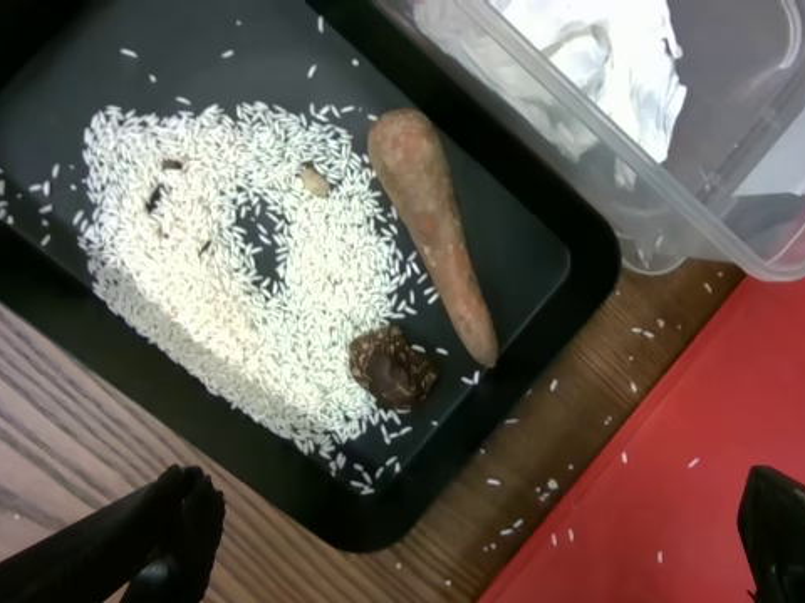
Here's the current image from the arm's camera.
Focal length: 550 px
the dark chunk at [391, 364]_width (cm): 2.9
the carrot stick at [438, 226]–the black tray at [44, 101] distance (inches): 7.2
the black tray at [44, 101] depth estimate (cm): 23.9
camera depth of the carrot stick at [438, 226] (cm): 24.3
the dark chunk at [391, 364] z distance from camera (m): 0.246
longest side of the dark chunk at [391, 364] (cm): 4.1
